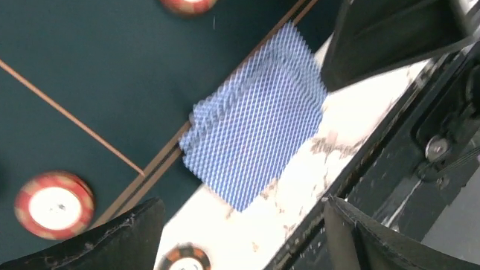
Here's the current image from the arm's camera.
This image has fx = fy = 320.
Q: Please estimate the fingertips' distance from the cards.
Options: 4.0 in | 2.1 in | 7.6 in | 1.1 in
A: 4.0 in
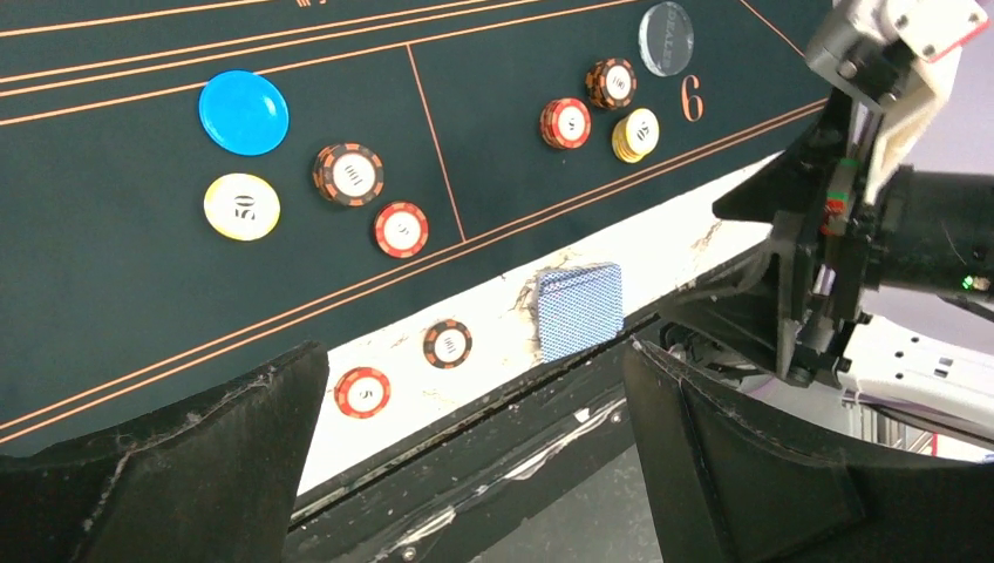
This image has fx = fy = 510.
Q: Please estimate the fingertips' distance from the blue disc.
Options: 5.0 in | 1.3 in | 10.1 in | 2.5 in
A: 10.1 in
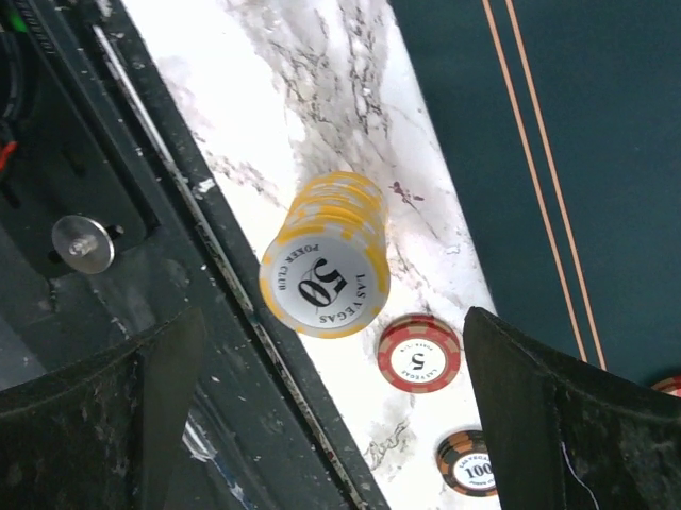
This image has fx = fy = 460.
Q: Please estimate the fingertips' distance from the red chip at (418, 353).
Options: 6.5 in | 3.4 in
A: 3.4 in
